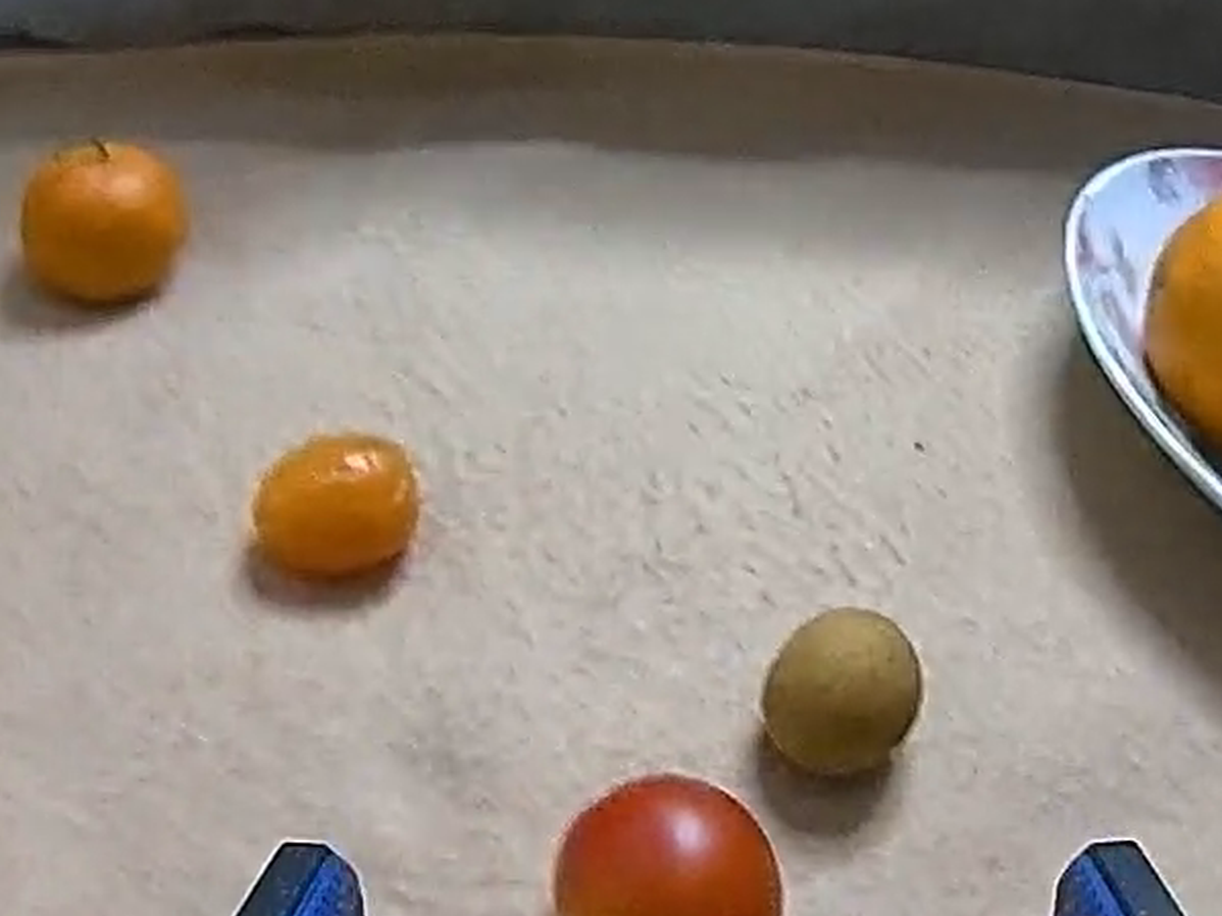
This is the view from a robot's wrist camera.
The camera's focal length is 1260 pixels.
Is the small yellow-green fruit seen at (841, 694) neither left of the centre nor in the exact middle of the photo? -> Yes.
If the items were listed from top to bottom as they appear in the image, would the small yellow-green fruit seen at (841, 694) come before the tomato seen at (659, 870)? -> Yes.
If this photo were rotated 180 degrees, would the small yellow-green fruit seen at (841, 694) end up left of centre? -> Yes.
